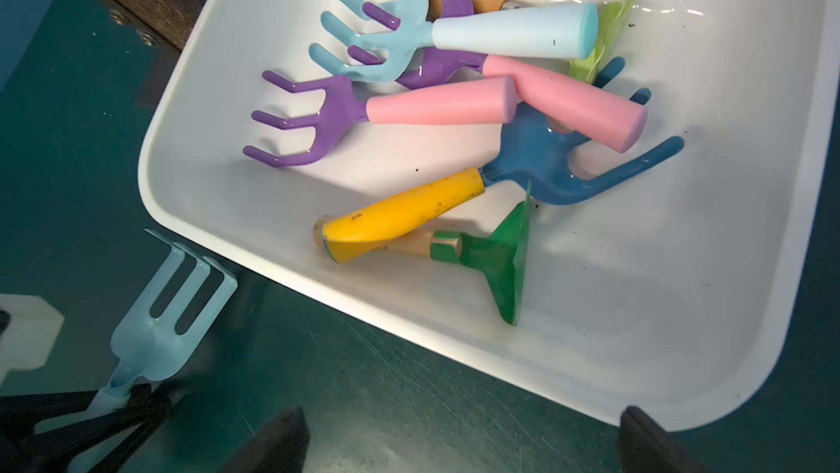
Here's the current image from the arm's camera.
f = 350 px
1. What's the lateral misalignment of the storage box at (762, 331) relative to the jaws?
11.3cm to the right
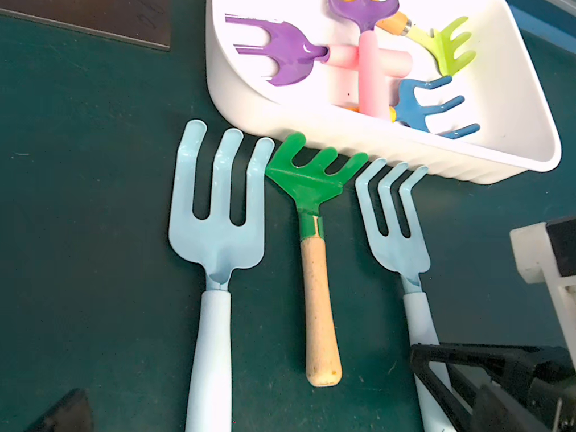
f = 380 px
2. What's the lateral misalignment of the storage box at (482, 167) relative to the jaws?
17.7cm to the right
